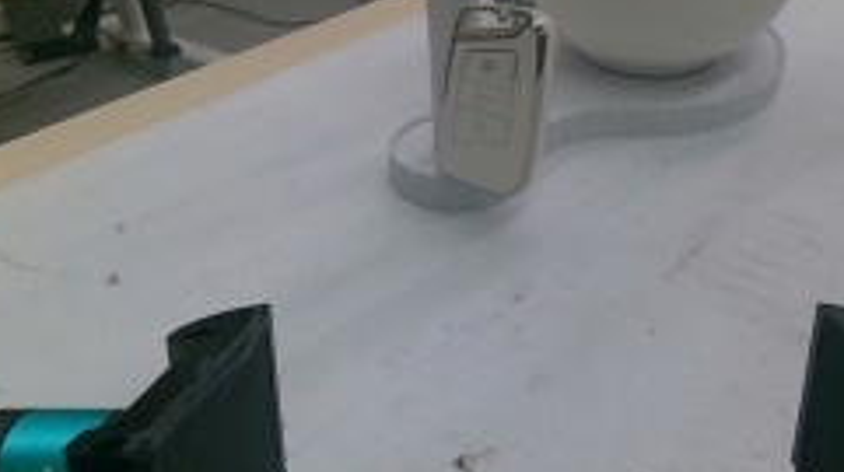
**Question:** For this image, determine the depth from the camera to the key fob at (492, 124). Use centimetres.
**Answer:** 27.8 centimetres.

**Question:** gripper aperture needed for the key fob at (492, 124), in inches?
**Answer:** 1.5 inches.

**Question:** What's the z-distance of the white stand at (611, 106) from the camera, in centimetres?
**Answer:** 34.5 centimetres.

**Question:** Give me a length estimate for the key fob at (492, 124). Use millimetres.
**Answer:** 65 millimetres.

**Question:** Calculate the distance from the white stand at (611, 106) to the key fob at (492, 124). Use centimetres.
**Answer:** 9.2 centimetres.

